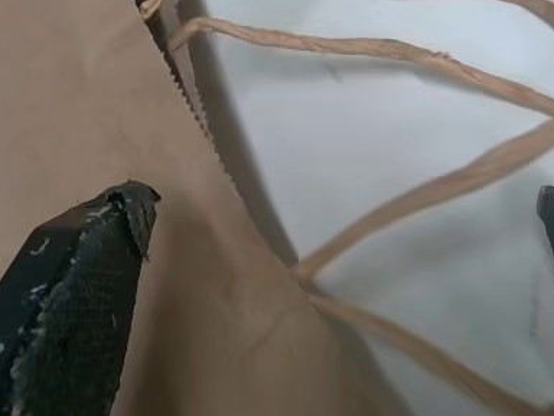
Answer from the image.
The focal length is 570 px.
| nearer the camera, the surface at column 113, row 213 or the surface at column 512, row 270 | surface at column 113, row 213 |
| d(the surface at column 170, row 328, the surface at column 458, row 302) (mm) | 54 |
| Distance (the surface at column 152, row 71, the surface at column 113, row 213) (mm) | 42 |
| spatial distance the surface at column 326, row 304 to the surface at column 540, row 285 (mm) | 41 |
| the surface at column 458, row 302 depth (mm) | 110 |
